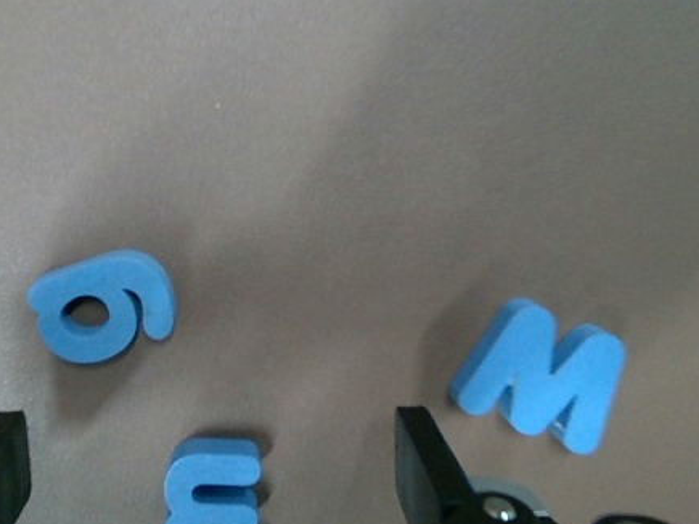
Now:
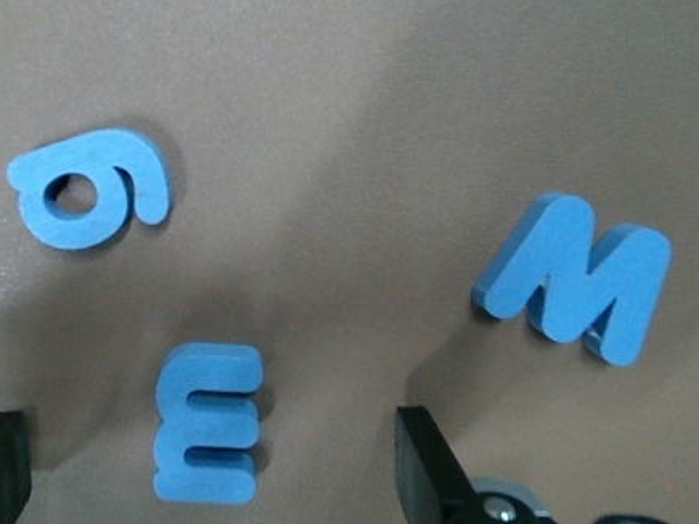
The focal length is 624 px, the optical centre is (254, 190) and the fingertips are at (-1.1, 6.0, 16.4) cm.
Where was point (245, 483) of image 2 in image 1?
out of view
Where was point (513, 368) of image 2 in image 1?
[487, 455]
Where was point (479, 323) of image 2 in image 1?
[456, 417]
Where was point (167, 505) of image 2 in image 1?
out of view
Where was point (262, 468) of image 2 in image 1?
out of view
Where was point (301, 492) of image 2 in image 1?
out of view
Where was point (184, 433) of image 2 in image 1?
[190, 523]
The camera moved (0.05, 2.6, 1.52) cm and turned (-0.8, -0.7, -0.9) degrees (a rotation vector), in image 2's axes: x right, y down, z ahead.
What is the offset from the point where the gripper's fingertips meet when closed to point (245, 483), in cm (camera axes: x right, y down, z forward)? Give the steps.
In image 1: out of view, so can't triangulate
Estimated depth ≈ 14.5 cm
Right of the camera = (x − centre x) × depth ÷ focal length = (245 − 254) × 14.5 ÷ 624 = -0.2 cm
Down from the camera = (y − centre y) × depth ÷ focal length = (483 − 190) × 14.5 ÷ 624 = 6.8 cm
From the fingertips = (right, down, depth) − fingertips = (-0.2, 6.8, 14.5) − (-1.1, 6.0, 16.4) = (0.9, 0.8, -1.9) cm
Would closing now pinch that exact spot? yes
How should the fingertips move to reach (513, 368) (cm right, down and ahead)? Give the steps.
In image 1: (487, 455)
Lens distortion: small
With the camera's turn undone = (487, 455) rotated by (0.8, 0.7, 0.9) degrees = (490, 450)
Disparity in y = 450 − 368 = 82 px
Pixels from centre = 450 − 190 = 260 px
Depth = (focal length × move down − pixels from centre × move ahead) ÷ disparity = (624 × 2.6 − 260 × 1.52) ÷ 82 = (1622.4 − 395.2) ÷ 82 = 1227.2 ÷ 82 = 15.0 cm
Right of the camera = (x − centre x) × depth ÷ focal length = (513 − 254) × 15.0 ÷ 624 = 6.2 cm
Down from the camera = (y − centre y) × depth ÷ focal length = (368 − 190) × 15.0 ÷ 624 = 4.3 cm
From the fingertips = (right, down, depth) − fingertips = (6.2, 4.3, 15.0) − (-1.1, 6.0, 16.4) = (7.3, -1.7, -1.4) cm
Would closing now pinch that exact spot? no
